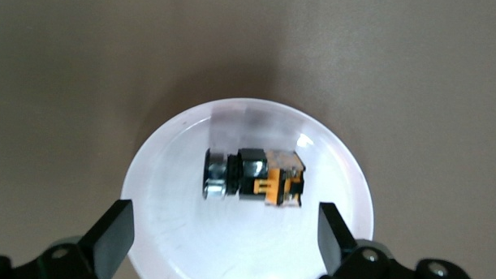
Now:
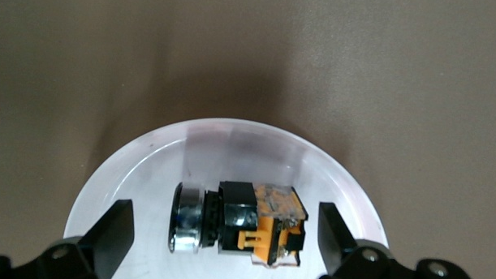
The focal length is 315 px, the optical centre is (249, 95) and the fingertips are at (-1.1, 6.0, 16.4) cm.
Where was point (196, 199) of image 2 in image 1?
[221, 160]
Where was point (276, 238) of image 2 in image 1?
[282, 184]
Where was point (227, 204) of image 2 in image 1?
[245, 161]
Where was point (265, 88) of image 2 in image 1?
[269, 75]
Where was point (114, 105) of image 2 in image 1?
[149, 94]
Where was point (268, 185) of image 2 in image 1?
[275, 150]
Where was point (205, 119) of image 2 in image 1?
[225, 99]
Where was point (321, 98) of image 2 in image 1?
[313, 81]
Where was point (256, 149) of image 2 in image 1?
[266, 122]
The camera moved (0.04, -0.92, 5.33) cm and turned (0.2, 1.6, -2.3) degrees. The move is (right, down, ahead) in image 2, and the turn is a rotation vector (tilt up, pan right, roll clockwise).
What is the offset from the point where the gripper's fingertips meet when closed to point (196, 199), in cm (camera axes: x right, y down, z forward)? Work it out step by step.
Match in image 1: (221, 160)
Lens distortion: small
Without the rotation = (221, 160) rotated by (-0.2, -1.6, 2.3) degrees = (209, 160)
Parallax in y = 160 - 199 = -39 px
Pixels from centre = 160 - 95 = 65 px
Depth = (focal length * move down - pixels from centre * move ahead) / parallax = (315 * (-0.92) - 65 * 5.33) / (-39) = (-289.8 - 346.45) / (-39) = -636.25 / (-39) = 16.3 cm
Right of the camera = (x - centre x) * depth / focal length = (196 - 249) * 16.3 / 315 = -2.7 cm
Down from the camera = (y - centre y) * depth / focal length = (199 - 95) * 16.3 / 315 = 5.4 cm
Offset = (right, down, depth) - fingertips = (-2.7, 5.4, 16.3) - (-1.1, 6.0, 16.4) = (-1.6, -0.6, -0.1) cm
Between the fingers? yes
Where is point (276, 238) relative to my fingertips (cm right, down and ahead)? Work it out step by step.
Match in image 1: (282, 184)
Lens distortion: small
Without the rotation = (282, 184) rotated by (-0.2, -1.6, 2.3) degrees = (270, 186)
Parallax in y = 186 - 238 = -52 px
Pixels from centre = 186 - 95 = 91 px
Depth = (focal length * move down - pixels from centre * move ahead) / parallax = (315 * (-0.92) - 91 * 5.33) / (-52) = (-289.8 - 485.03) / (-52) = -774.83 / (-52) = 14.9 cm
Right of the camera = (x - centre x) * depth / focal length = (276 - 249) * 14.9 / 315 = 1.3 cm
Down from the camera = (y - centre y) * depth / focal length = (238 - 95) * 14.9 / 315 = 6.8 cm
Offset = (right, down, depth) - fingertips = (1.3, 6.8, 14.9) - (-1.1, 6.0, 16.4) = (2.4, 0.8, -1.5) cm
Between the fingers? maybe
